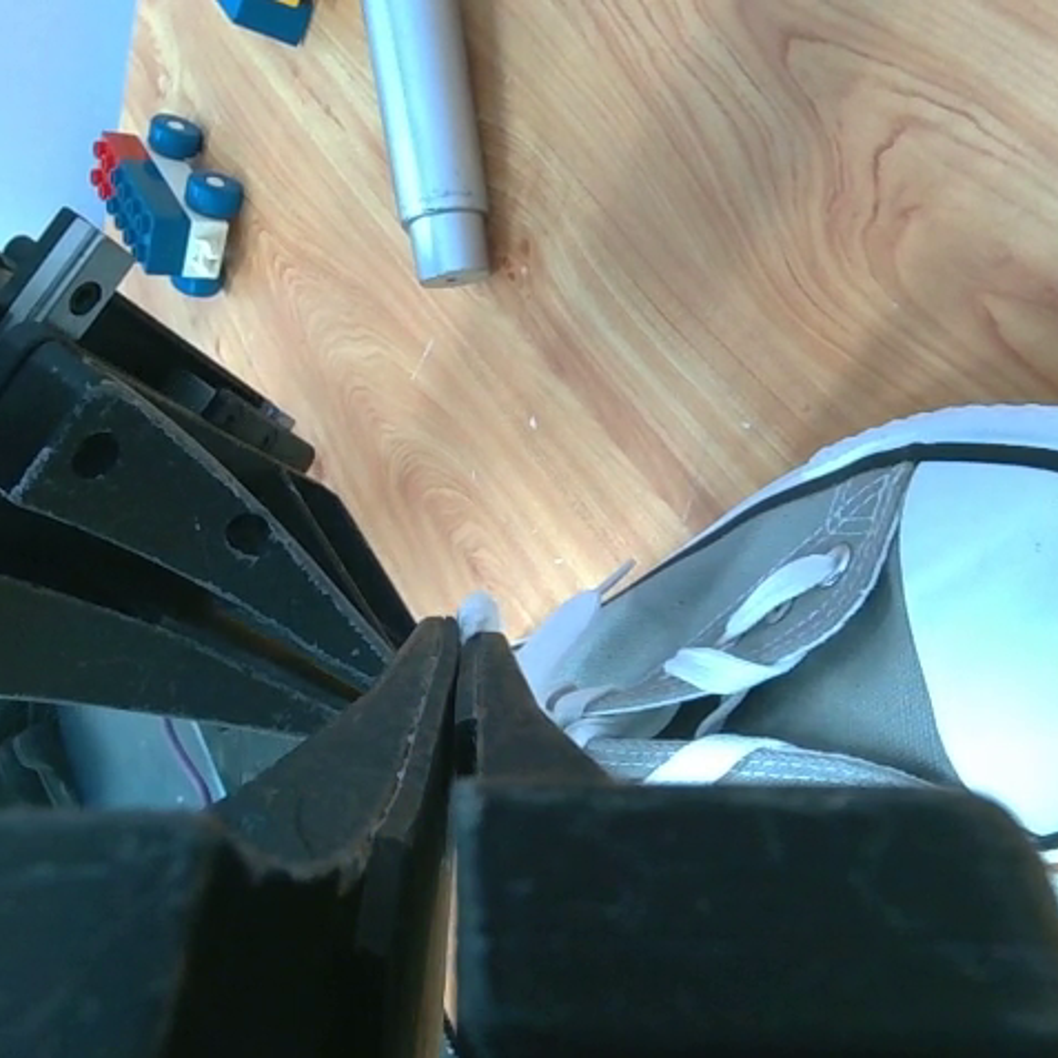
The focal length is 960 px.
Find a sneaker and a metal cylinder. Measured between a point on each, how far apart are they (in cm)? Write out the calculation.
Sneaker: at (1030, 608), depth ~ 15.9 cm
Metal cylinder: at (442, 171), depth ~ 31.4 cm
Offset across the image ~ 17.0 cm
Depth offset = 31.4 - 15.9 = 15.5 cm
Straight-line distance = sqrt(offset across the image**2 + depth offset**2) = sqrt(17.0**2 + 15.5**2) = 23.0 cm
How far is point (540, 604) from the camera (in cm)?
33.3
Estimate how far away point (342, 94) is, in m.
0.404
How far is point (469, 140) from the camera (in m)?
0.318
